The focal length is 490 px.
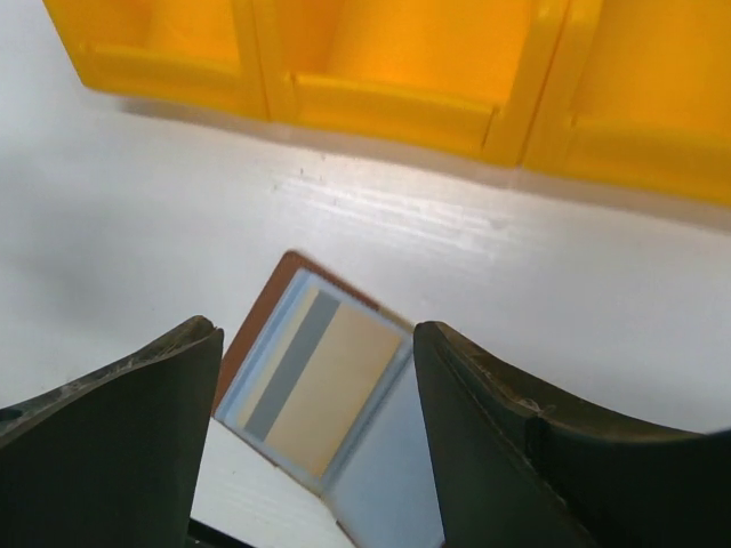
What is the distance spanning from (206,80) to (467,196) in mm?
144

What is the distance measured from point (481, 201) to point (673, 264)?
0.293ft

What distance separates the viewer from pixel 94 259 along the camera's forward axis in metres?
0.293

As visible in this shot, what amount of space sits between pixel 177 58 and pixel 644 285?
24.9cm

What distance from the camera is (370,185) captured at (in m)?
0.262

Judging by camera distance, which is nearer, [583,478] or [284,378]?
[583,478]

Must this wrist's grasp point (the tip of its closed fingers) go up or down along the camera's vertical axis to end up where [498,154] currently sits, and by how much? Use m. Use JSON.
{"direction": "up", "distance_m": 0.070}

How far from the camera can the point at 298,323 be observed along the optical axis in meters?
0.256

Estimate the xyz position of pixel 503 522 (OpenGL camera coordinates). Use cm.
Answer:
(2.2, -4.1, -8.3)

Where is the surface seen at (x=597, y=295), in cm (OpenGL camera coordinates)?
(10.8, -1.0, -23.9)

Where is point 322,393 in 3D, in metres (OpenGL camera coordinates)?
(-0.022, -0.061, -0.252)

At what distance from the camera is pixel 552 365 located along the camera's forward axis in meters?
0.241

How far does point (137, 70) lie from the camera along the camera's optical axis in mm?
249

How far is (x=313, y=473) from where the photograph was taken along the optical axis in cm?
25.1

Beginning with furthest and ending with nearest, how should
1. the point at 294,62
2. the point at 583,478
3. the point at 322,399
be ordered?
1. the point at 322,399
2. the point at 294,62
3. the point at 583,478

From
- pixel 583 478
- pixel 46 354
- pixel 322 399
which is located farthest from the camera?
pixel 46 354

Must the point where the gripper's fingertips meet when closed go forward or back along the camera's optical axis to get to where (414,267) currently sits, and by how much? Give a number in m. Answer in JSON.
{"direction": "forward", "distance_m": 0.107}

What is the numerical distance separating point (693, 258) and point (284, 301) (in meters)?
0.193

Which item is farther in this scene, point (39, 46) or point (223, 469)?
point (39, 46)

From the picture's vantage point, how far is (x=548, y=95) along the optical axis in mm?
193

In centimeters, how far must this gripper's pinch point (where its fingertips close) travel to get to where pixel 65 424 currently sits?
8.7

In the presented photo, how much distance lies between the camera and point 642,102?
235 millimetres

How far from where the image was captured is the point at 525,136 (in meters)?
0.210

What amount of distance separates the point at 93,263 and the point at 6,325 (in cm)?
8.0

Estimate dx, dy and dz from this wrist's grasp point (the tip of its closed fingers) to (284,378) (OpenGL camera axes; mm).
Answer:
(-27, -37, -107)

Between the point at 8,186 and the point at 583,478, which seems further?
the point at 8,186

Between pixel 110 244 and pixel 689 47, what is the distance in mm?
320
